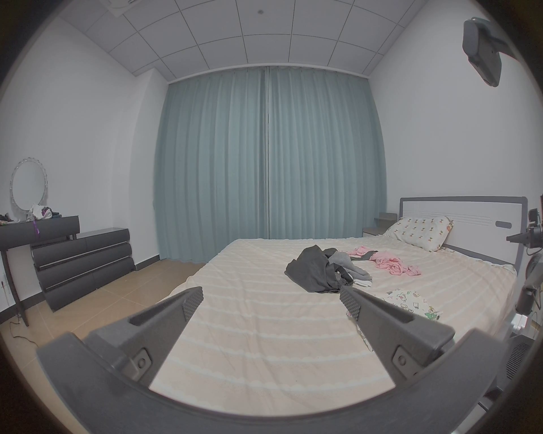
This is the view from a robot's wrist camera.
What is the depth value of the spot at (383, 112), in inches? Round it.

59 in from the camera.

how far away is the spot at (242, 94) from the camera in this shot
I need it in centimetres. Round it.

165 cm or so.

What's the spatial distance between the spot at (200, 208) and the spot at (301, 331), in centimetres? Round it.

roughly 183 cm

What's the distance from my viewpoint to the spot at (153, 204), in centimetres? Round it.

Roughly 177 cm from the viewpoint.

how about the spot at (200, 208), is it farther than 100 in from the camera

no

